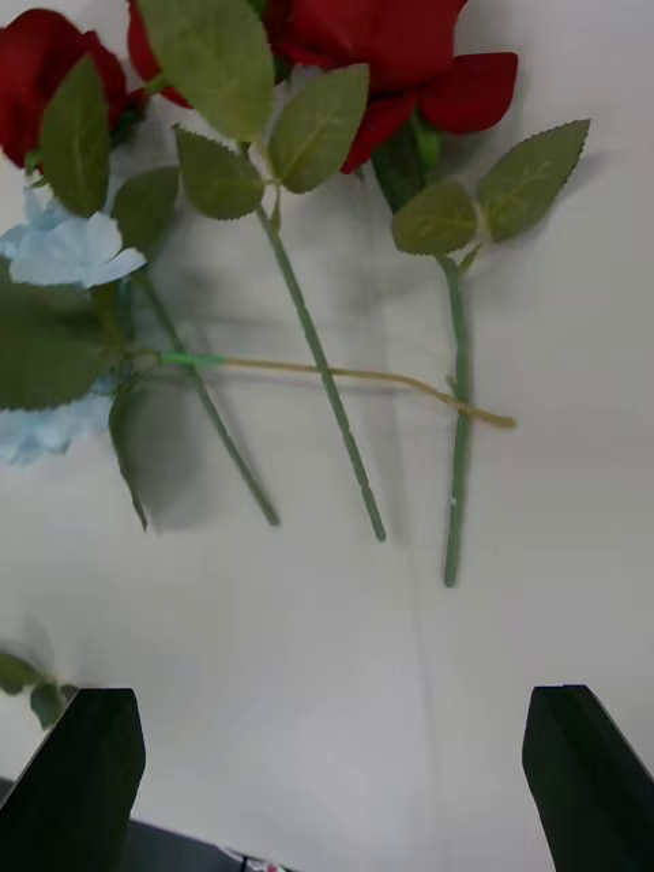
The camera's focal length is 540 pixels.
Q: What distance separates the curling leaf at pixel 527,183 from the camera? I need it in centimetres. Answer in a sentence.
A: From where the picture was taken, the curling leaf at pixel 527,183 is about 23 centimetres away.
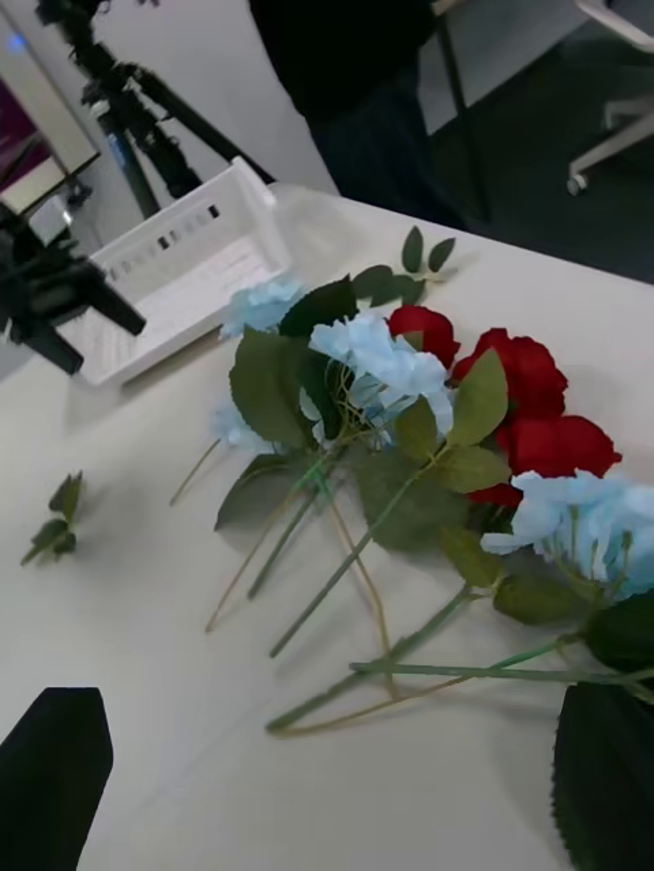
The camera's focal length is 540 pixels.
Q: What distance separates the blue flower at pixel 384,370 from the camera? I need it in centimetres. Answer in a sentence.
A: From where the picture was taken, the blue flower at pixel 384,370 is about 39 centimetres away.
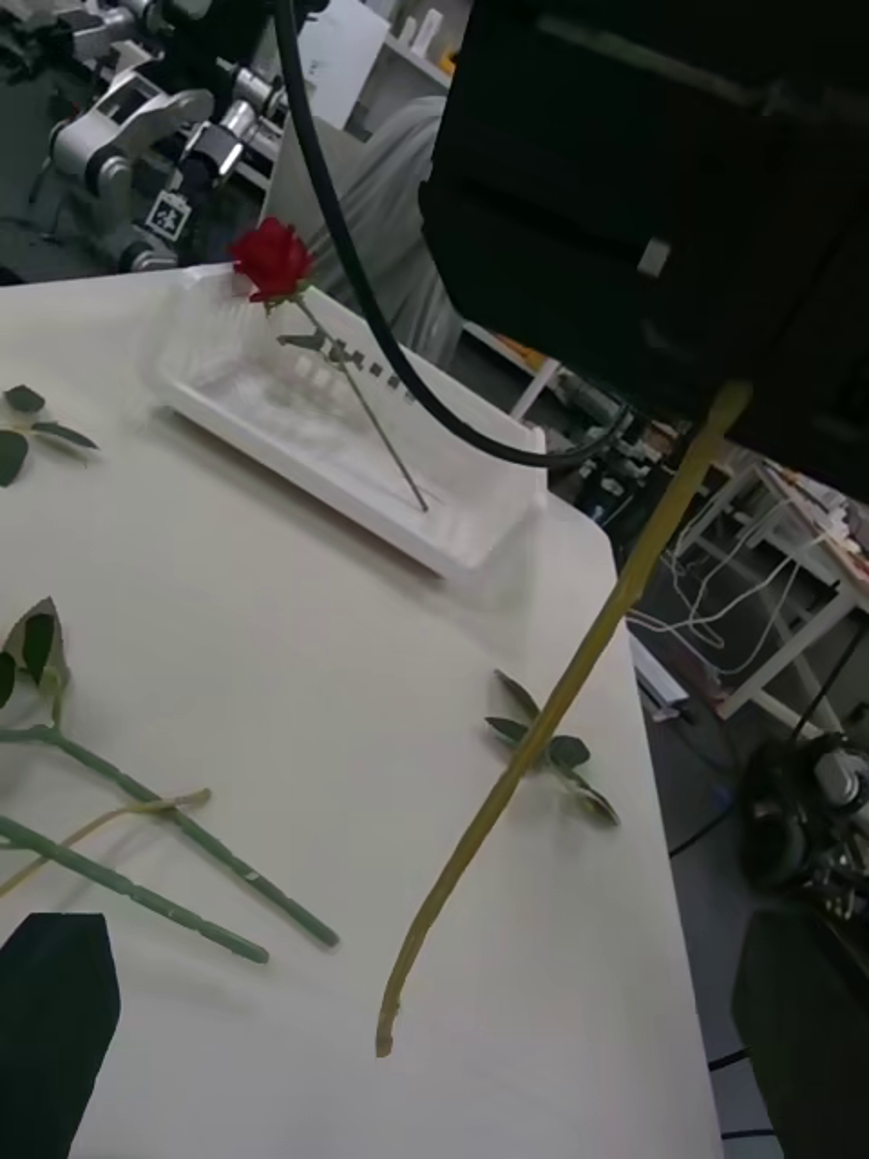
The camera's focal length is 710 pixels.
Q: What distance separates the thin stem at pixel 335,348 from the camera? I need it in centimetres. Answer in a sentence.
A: From where the picture was taken, the thin stem at pixel 335,348 is about 80 centimetres away.
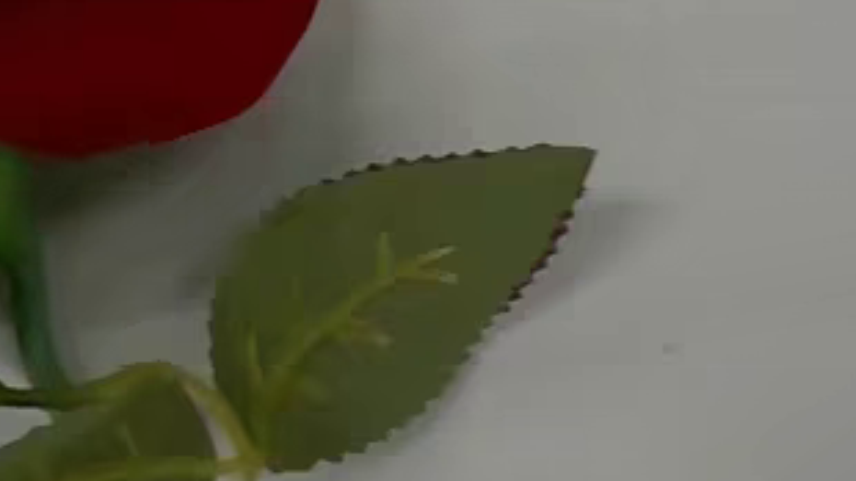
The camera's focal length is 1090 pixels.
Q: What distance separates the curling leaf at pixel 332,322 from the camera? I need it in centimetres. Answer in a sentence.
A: From where the picture was taken, the curling leaf at pixel 332,322 is about 13 centimetres away.
